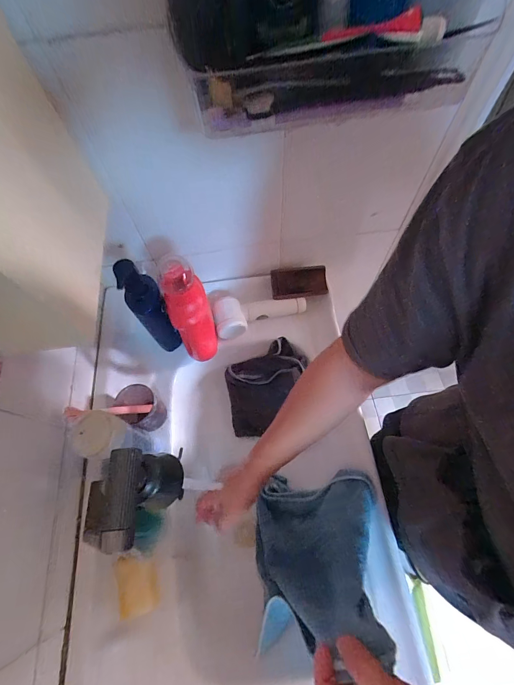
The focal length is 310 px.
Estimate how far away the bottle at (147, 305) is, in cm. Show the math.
Edge pixels: (122, 259), (173, 351)
True size across the view ~ 18.7 cm
Size in the image = sqrt((173 - 122)**2 + (351 - 259)**2) = 105 px
Depth = focal length * true size / size in the image = 310 * 18.7 / 105 = 55.2 cm
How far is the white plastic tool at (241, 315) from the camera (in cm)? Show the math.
Edge pixels: (214, 321), (305, 298)
True size across the view ~ 19.2 cm
Size in the image = sqrt((305 - 214)**2 + (321 - 298)**2) = 94 px
Depth = focal length * true size / size in the image = 310 * 19.2 / 94 = 63.3 cm
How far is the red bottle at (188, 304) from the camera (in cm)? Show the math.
Edge pixels: (171, 258), (205, 361)
True size across the view ~ 18.7 cm
Size in the image = sqrt((205 - 171)**2 + (361 - 258)**2) = 108 px
Depth = focal length * true size / size in the image = 310 * 18.7 / 108 = 53.7 cm
